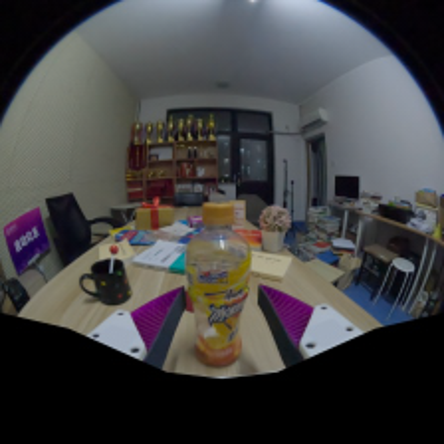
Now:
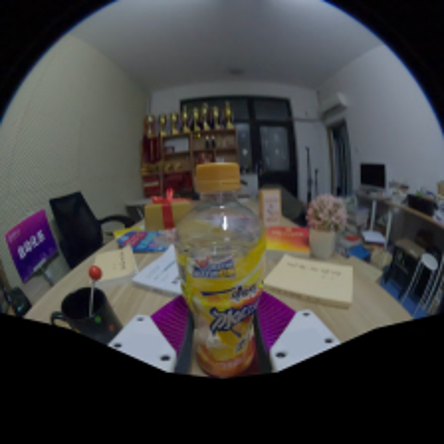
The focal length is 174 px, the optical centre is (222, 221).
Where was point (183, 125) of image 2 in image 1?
[168, 135]
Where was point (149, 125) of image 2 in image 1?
[136, 133]
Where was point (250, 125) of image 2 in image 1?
[231, 137]
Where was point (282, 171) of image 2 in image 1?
[259, 182]
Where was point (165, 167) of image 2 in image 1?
[149, 174]
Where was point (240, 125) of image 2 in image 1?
[222, 137]
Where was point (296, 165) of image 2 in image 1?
[273, 176]
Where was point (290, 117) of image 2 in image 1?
[270, 131]
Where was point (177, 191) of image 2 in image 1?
[160, 197]
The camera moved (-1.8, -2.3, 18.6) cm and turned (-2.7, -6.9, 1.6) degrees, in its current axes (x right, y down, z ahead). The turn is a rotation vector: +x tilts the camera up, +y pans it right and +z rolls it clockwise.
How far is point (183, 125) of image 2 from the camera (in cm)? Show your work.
Same point in image 1: (168, 135)
Lens distortion: too large to triangulate
Estimated depth ≈ 290.6 cm
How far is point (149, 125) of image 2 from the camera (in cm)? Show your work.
Same point in image 1: (136, 133)
Lens distortion: too large to triangulate
Estimated depth ≈ 287.1 cm
